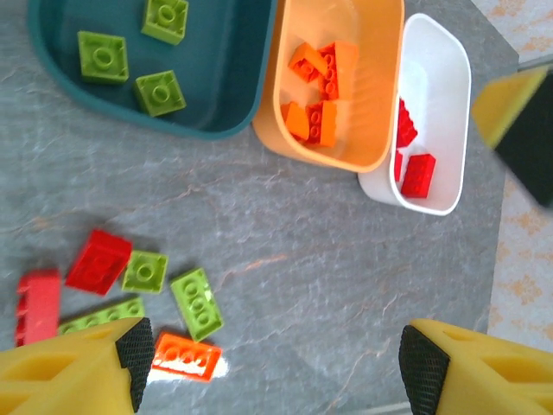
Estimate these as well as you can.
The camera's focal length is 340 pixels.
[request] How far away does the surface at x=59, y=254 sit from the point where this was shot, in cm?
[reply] 26.5 cm
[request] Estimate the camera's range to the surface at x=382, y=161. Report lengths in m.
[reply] 0.392 m
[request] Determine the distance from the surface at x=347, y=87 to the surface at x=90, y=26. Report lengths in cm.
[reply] 27.0 cm
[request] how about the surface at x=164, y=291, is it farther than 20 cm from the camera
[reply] yes
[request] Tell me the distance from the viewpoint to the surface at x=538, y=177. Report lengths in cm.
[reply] 13.4 cm
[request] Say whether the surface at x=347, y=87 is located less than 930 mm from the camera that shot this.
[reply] yes
